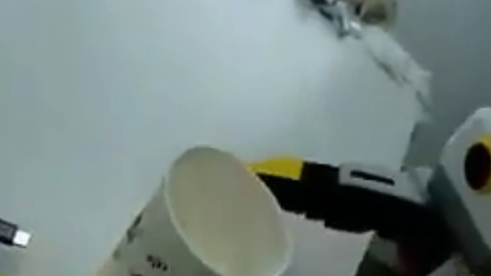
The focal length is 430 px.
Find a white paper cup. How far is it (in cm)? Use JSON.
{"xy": [177, 261], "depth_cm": 16.3}
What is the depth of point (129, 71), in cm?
35.6
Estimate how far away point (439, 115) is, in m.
2.105
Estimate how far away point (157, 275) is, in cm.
17.4
